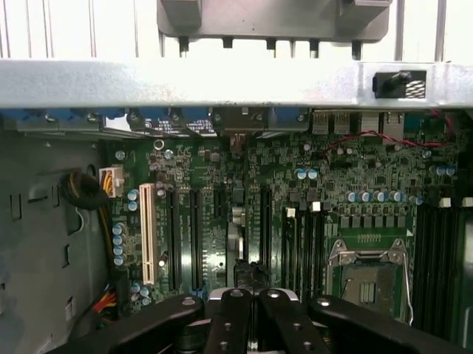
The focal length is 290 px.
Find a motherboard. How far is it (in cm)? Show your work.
Location: (322, 204)
Edges: (112, 218), (451, 218)
Span in the image = 451 - 112 = 339 px
Physical span ≈ 30.4 cm
Distance = focal length · physical span / span in the image = 290 · 30.4 / 339 = 26.0 cm
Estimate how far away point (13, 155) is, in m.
0.149
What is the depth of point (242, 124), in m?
0.142
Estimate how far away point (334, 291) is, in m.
0.267
